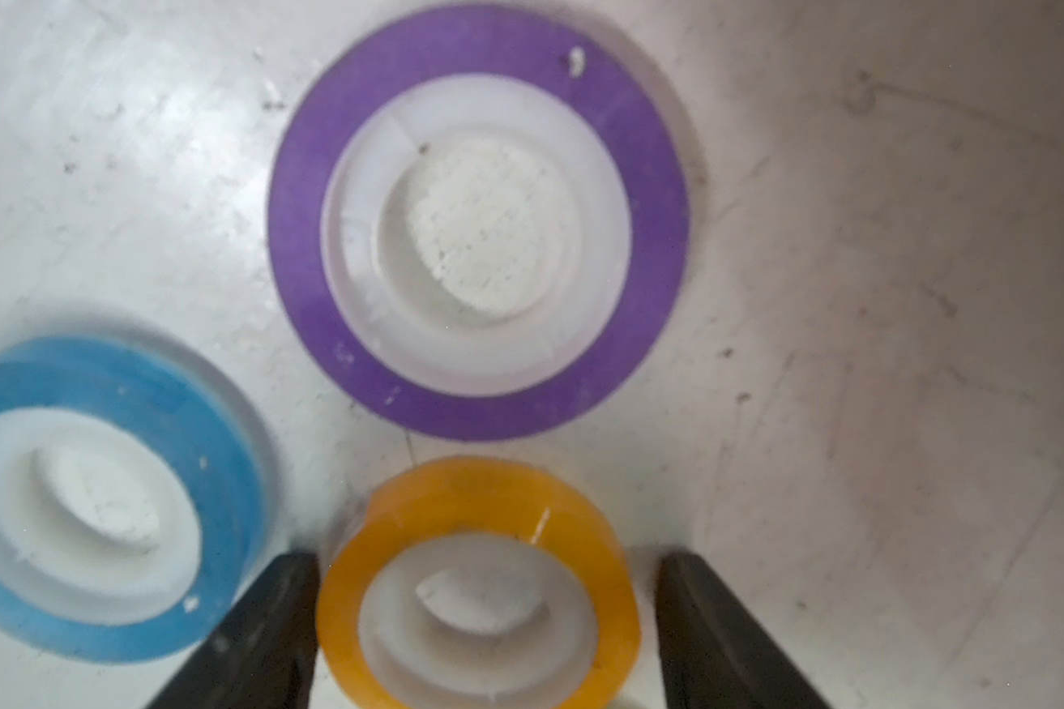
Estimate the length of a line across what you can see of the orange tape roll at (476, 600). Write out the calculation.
Physical size ~ 5.3 cm
Opposite edges: (352, 531), (618, 690)
Size in pixels = sqrt((618 - 352)**2 + (690 - 531)**2) = 310 px
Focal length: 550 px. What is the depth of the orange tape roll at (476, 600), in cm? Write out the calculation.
Distance = focal length * physical size / size in pixels = 550 * 5.3 / 310 = 9.4 cm
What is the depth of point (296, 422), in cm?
9.1
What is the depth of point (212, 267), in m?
0.08
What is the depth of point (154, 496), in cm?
9.1
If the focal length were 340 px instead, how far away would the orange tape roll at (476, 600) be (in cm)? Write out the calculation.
Distance = focal length * physical size / size in pixels = 340 * 5.3 / 310 = 5.8 cm
